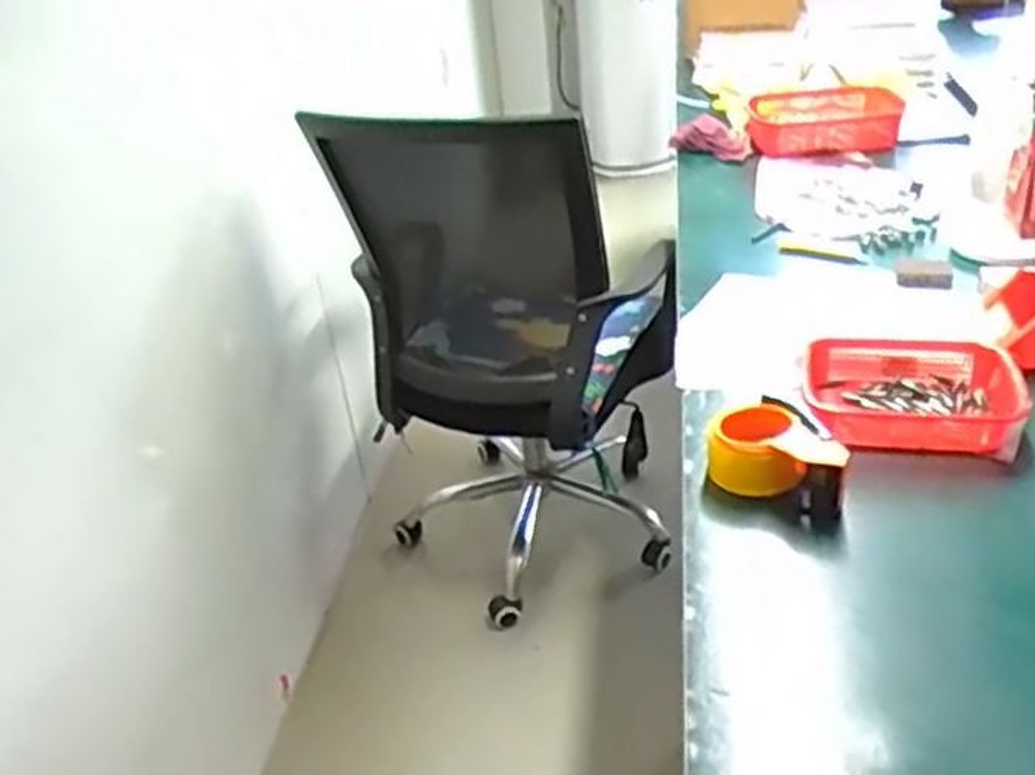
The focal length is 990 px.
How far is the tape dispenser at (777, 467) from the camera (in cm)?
97.2
